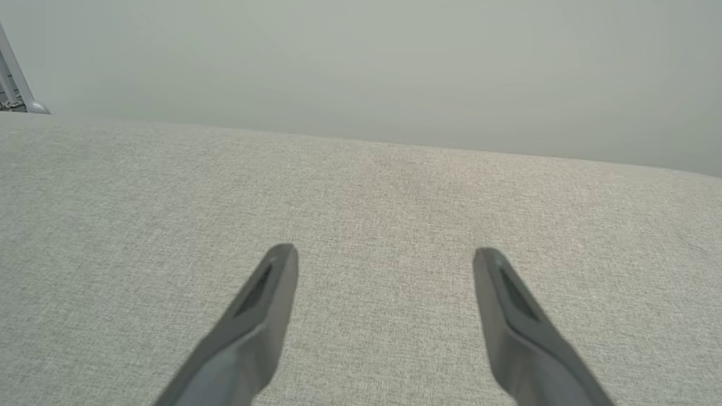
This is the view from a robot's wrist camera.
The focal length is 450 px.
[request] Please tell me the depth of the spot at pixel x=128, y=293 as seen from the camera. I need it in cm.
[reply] Its depth is about 27.4 centimetres.
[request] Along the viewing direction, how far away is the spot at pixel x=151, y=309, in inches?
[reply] 10.4 inches.
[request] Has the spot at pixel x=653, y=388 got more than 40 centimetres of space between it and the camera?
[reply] Nope.
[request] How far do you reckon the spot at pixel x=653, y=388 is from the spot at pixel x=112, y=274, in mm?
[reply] Around 330 millimetres, point to point.
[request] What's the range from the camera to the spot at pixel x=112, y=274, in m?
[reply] Roughly 0.287 metres.
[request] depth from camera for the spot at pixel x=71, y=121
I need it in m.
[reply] The depth is 0.491 metres.
